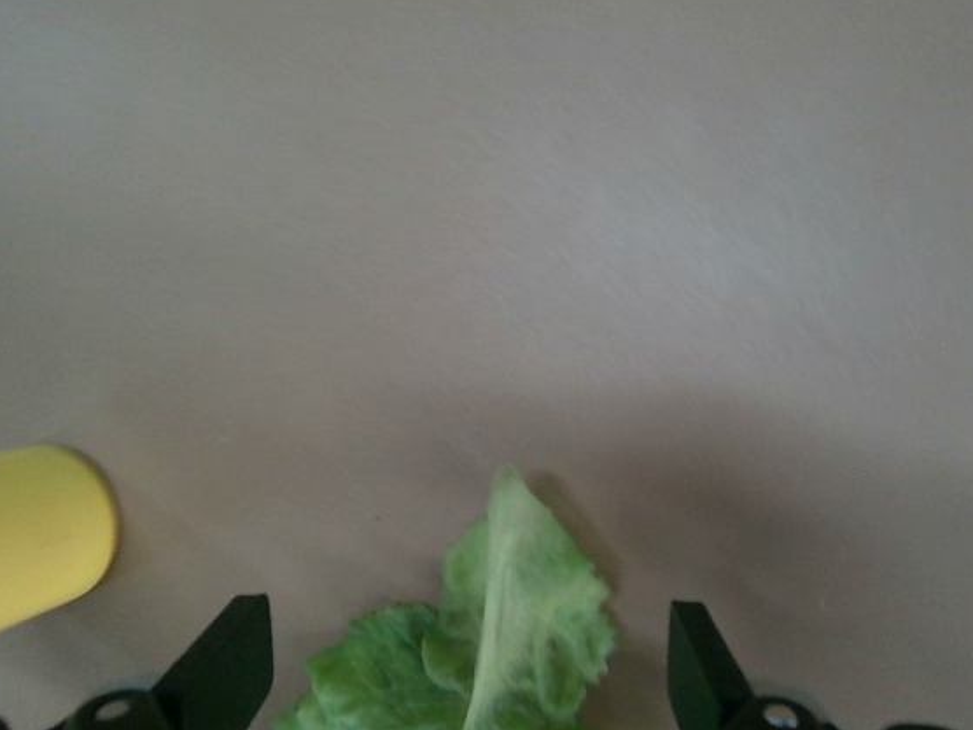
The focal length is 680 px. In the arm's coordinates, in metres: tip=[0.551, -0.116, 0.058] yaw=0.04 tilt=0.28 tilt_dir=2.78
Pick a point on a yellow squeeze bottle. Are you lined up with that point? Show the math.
Yellow squeeze bottle: pixel (27, 540)
Spot straight below the gripper: (516, 569)
Gap right in the picture ≈ -0.171 m
Gap up in the picture ≈ 0.003 m
Picture right, in the arm's axes = (cos(yaw), sin(yaw)) = (cos(0.04), sin(0.04)) = (0.999, 0.040)
Picture up, in the arm's axes = (-sin(yaw), cos(yaw)) = (-0.040, 0.999)
Move = gap right × picture right + gap up × picture up = -0.171 × (0.999, 0.040) + 0.003 × (-0.040, 0.999) = (-0.171, -0.004) m
Goal = tip + move = (0.551, -0.116) + (-0.171, -0.004) = (0.380, -0.120) m
Distance to move = √((-0.171)² + (-0.004)²) = 0.171 m
Lined up (within 0.02 m)? 0.171 ≥ 0.02, so no
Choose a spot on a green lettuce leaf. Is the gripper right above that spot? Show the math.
Green lettuce leaf: pixel (483, 692)
Spot straight below the gripper: (516, 569)
Gap right in the picture ≈ -0.013 m
Gap up in the picture ≈ -0.041 m
Picture right, in the arm's axes = (cos(yaw), sin(yaw)) = (cos(0.04), sin(0.04)) = (0.999, 0.040)
Picture up, in the arm's axes = (-sin(yaw), cos(yaw)) = (-0.040, 0.999)
Move = gap right × picture right + gap up × picture up = -0.013 × (0.999, 0.040) + (-0.041) × (-0.040, 0.999) = (-0.011, -0.041) m
Goal = tip + move = (0.551, -0.116) + (-0.011, -0.041) = (0.540, -0.157) m
Distance to move = √((-0.011)² + (-0.041)²) = 0.042 m
Lined up (within 0.02 m)? 0.042 ≥ 0.02, so no
